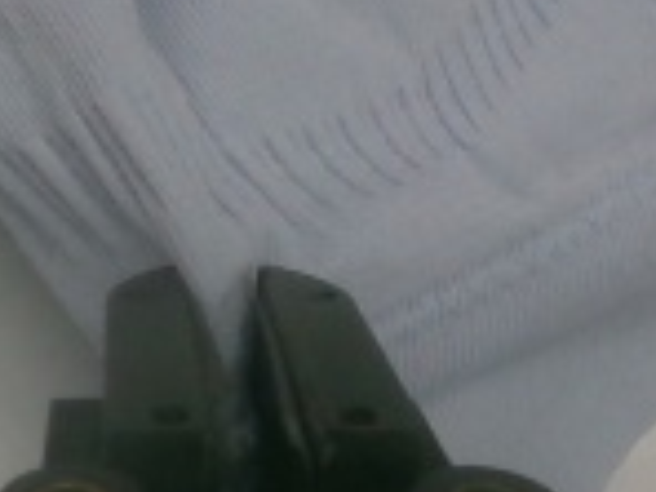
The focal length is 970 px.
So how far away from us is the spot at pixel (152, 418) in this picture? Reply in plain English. Around 79mm.
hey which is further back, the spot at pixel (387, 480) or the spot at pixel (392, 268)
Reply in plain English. The spot at pixel (392, 268) is farther.
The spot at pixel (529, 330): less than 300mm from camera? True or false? True.
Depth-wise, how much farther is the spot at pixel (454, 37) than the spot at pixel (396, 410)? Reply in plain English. It's 98mm farther away.
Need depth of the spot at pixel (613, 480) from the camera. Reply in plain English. Roughly 186mm.
